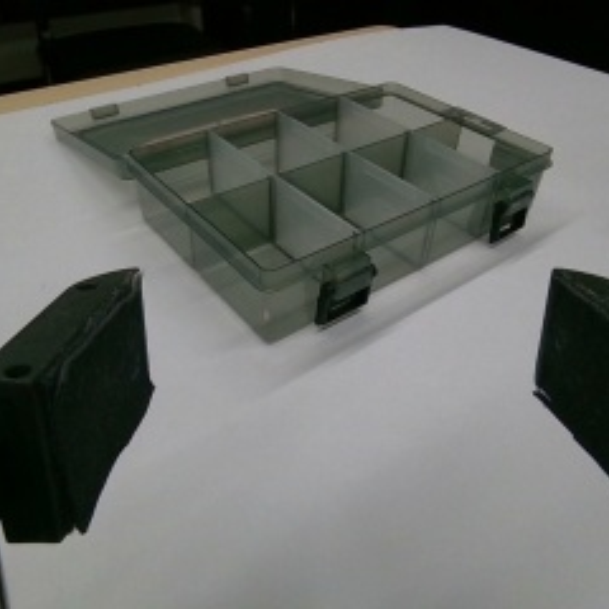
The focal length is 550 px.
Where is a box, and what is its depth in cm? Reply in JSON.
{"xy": [323, 181], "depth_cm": 29.5}
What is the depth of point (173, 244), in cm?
28.5
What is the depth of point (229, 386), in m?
0.221
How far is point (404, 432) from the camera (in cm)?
20.7
